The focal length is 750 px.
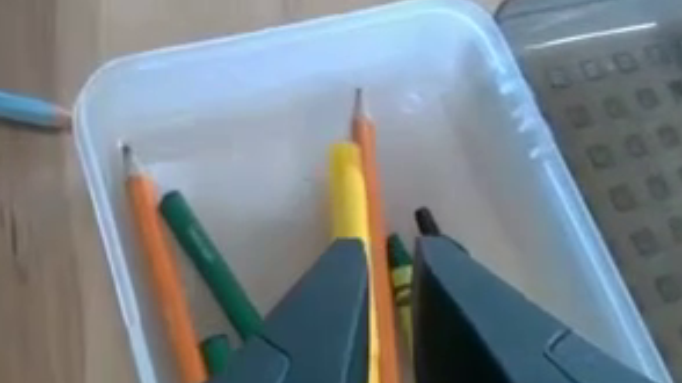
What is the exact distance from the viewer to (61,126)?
22.9 cm

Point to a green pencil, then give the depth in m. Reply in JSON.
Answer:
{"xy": [205, 270], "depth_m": 0.220}

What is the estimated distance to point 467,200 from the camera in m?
0.254

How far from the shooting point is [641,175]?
0.278 meters

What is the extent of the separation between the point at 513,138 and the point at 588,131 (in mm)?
54

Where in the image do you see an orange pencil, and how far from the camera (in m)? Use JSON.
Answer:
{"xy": [154, 268], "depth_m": 0.217}

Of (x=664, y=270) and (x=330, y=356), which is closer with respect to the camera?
(x=330, y=356)

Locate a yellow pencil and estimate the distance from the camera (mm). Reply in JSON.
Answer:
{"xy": [356, 214], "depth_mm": 229}

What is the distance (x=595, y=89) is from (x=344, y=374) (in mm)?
247

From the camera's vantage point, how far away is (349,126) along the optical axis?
9.85 inches

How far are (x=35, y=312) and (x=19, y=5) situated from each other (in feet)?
0.336

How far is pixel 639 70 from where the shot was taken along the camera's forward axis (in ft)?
0.976

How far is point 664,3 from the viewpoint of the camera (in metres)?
0.301

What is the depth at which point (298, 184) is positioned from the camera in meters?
0.240

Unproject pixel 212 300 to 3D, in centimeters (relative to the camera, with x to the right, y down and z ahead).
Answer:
(-3.8, 3.2, 22.1)

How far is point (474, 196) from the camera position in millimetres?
256

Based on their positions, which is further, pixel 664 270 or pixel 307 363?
pixel 664 270

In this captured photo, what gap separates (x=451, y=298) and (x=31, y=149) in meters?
0.177

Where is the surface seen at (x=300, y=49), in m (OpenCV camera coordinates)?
(-0.013, -0.045, 0.237)

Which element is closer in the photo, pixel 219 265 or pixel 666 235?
pixel 219 265
